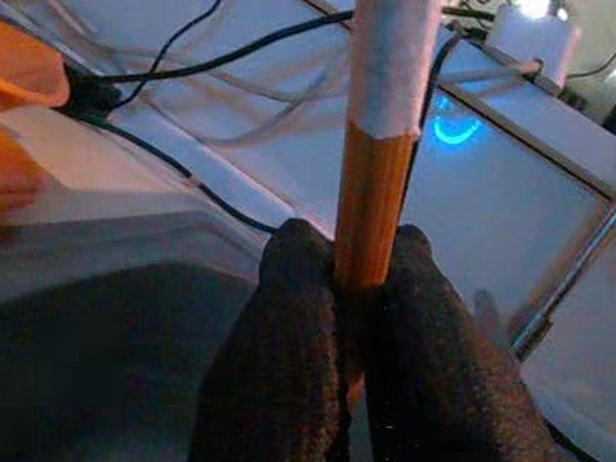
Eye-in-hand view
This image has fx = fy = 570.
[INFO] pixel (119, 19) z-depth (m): 0.51
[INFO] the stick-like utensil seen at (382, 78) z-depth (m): 0.07
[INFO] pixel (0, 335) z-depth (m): 0.21
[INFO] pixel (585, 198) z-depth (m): 0.46
